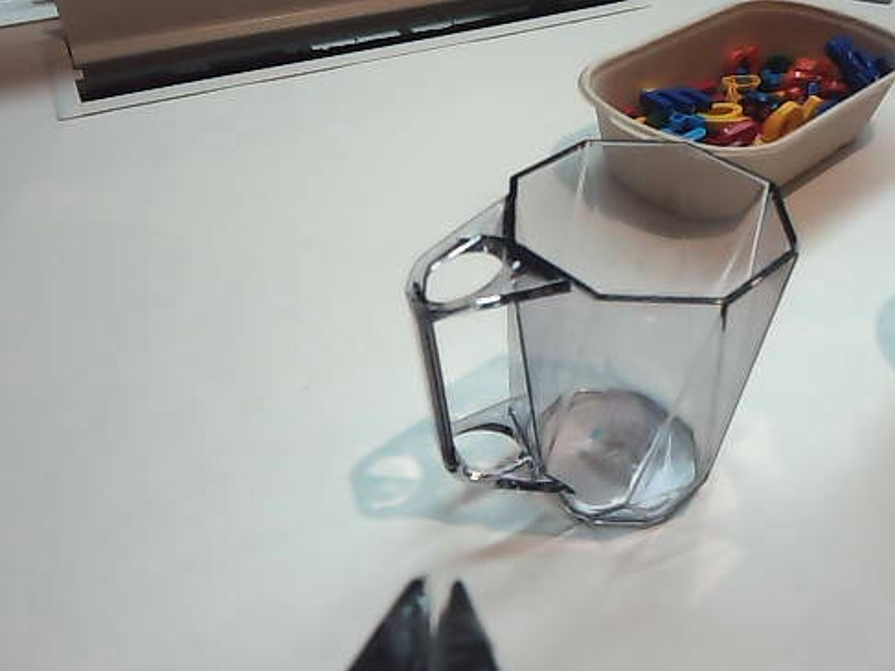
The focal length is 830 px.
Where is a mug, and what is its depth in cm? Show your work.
Pixel: (644, 256)
Edges: (513, 487), (653, 141)
Size in the image = sqrt((653 - 513)**2 + (487 - 141)**2) = 373 px
True size ~ 11.6 cm
Depth = focal length * true size / size in the image = 830 * 11.6 / 373 = 25.8 cm
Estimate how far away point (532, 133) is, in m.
0.47
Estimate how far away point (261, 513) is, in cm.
27.3
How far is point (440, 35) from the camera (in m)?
0.57
